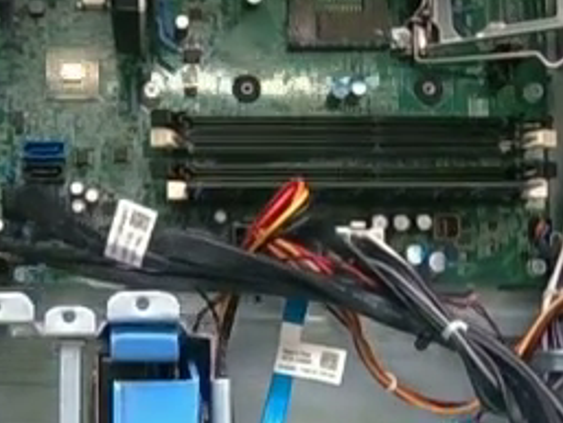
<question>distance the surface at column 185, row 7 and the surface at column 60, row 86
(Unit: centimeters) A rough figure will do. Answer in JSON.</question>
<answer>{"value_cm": 6}</answer>
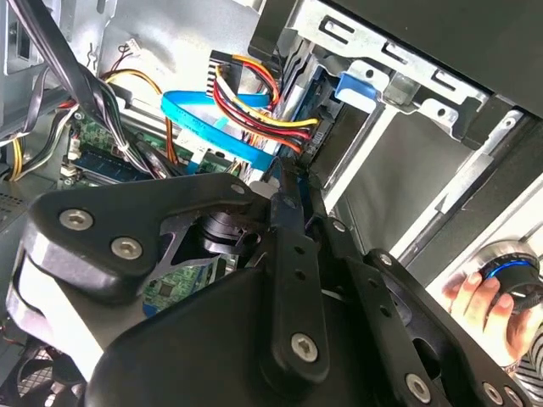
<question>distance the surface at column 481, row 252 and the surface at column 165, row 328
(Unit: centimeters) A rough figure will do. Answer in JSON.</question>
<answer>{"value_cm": 42}</answer>
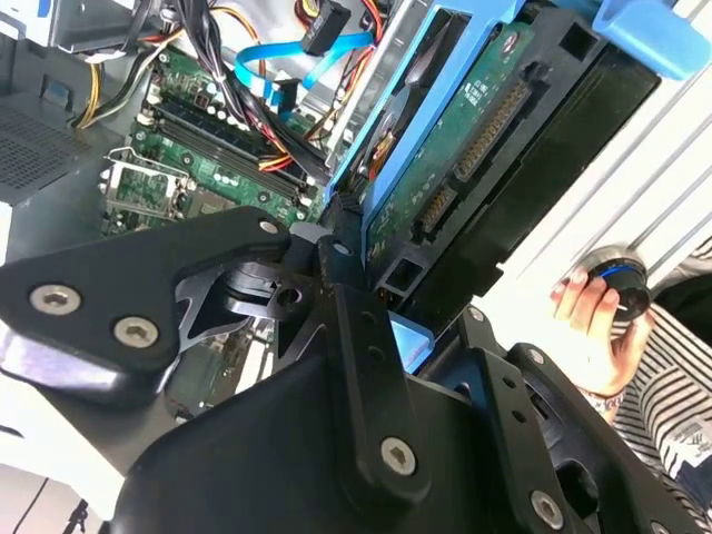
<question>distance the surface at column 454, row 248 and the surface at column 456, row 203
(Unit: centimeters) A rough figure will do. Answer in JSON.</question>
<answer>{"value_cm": 1}</answer>
